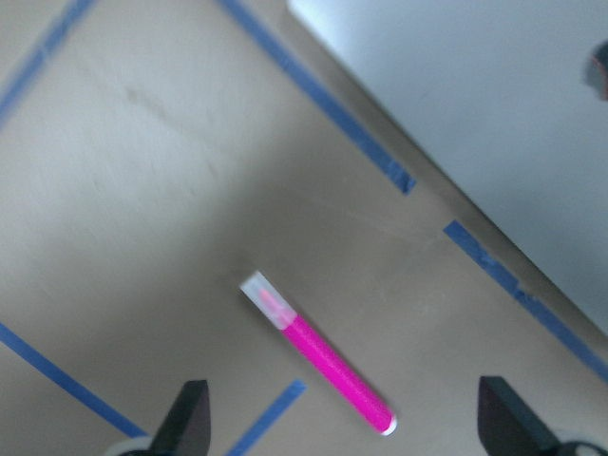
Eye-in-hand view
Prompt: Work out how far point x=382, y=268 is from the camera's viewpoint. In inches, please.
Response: 10.8 in

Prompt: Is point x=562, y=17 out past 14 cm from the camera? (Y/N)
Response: Y

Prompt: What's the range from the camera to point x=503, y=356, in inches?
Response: 11.3 in

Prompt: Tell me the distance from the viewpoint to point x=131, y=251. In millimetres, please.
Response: 273 mm

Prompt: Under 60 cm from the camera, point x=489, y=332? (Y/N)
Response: Y

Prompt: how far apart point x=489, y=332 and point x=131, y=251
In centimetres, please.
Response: 23.2 cm

